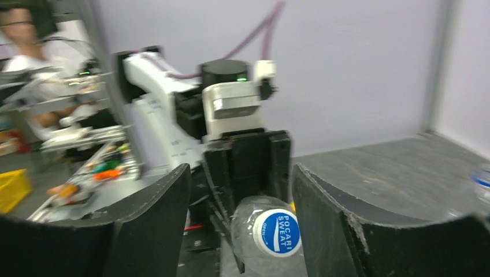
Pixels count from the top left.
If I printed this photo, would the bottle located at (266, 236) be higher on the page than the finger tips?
No.

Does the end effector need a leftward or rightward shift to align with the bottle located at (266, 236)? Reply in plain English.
Hmm, right.

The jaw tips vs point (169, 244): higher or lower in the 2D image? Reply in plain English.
The jaw tips are higher in the 2D image.

